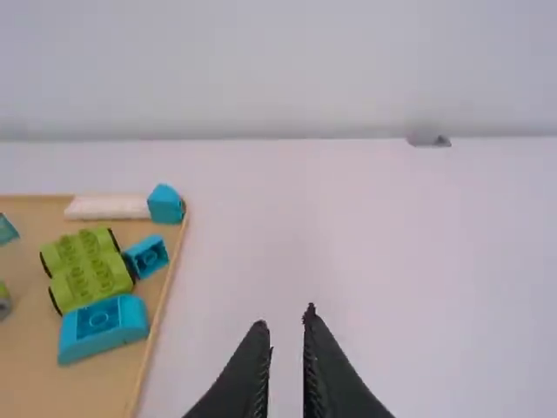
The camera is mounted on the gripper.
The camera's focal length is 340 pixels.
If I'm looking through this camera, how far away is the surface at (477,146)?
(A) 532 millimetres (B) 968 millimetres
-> (A) 532 millimetres
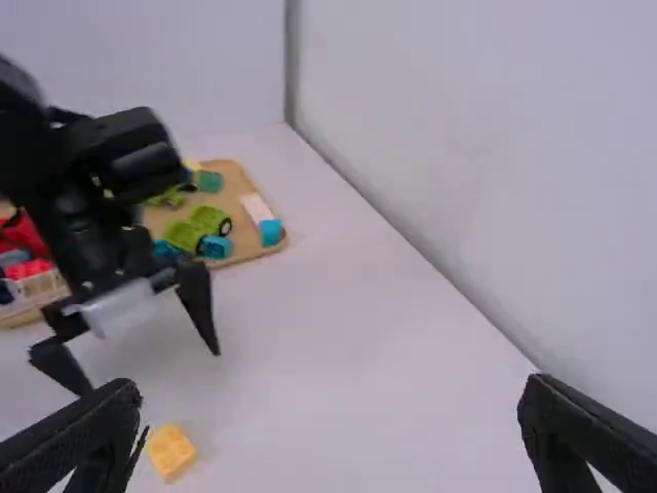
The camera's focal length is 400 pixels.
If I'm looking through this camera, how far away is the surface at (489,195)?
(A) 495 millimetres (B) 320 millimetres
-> (A) 495 millimetres
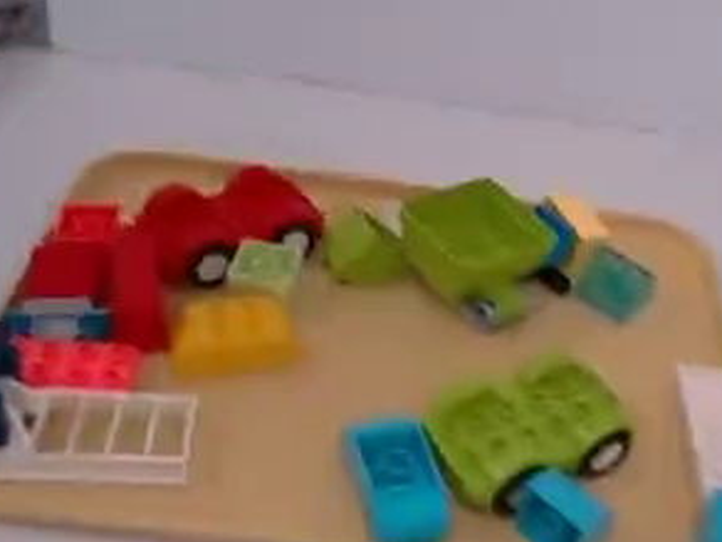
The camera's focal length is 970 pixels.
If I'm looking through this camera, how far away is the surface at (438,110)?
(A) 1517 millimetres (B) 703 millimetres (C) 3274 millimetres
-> (B) 703 millimetres
